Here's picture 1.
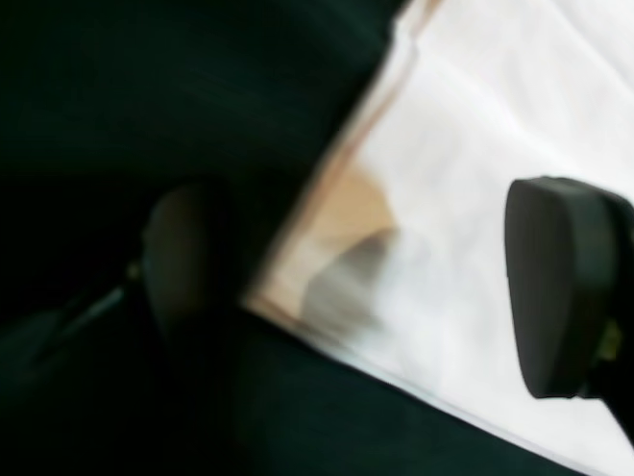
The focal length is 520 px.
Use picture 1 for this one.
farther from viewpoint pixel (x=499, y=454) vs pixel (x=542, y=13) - Pixel (x=542, y=13).
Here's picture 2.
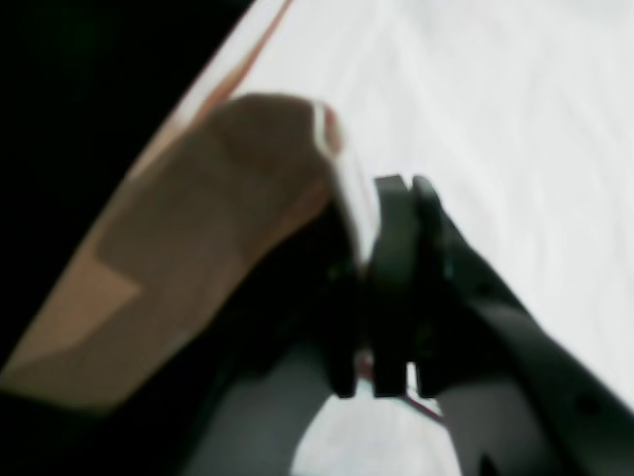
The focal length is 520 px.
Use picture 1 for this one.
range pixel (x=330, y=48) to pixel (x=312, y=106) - 17 mm.
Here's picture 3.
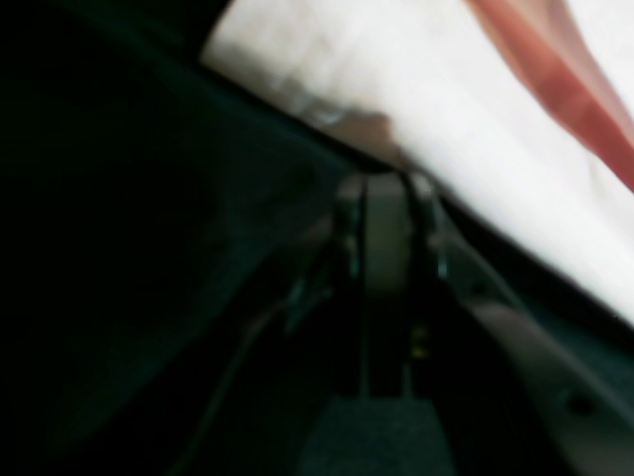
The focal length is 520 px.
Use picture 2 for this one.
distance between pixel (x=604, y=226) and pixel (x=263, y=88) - 142 mm.
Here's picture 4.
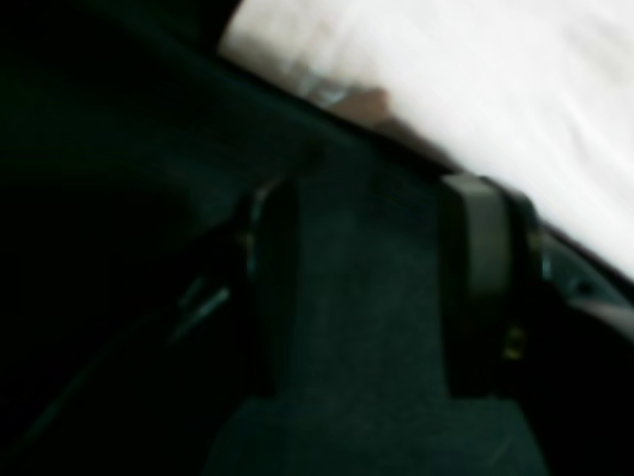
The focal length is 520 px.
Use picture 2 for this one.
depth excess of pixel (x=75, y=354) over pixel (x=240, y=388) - 46 mm.
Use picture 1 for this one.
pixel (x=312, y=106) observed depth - 127 mm.
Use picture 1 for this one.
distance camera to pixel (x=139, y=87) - 113 mm.
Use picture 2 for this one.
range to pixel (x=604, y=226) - 196 mm.
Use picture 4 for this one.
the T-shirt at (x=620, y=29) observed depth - 221 mm.
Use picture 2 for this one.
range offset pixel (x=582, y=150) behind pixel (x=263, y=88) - 50 mm.
